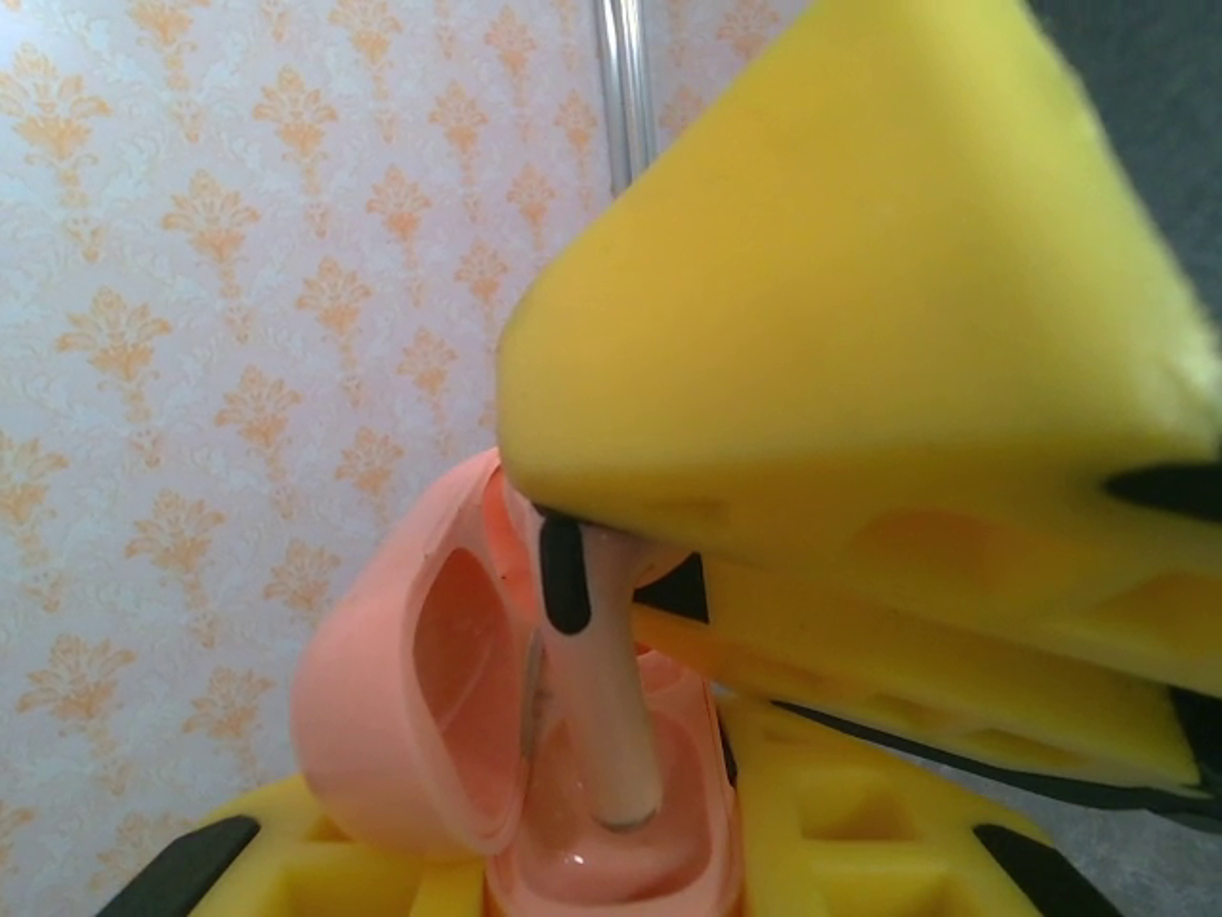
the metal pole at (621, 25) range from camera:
70.3 centimetres.
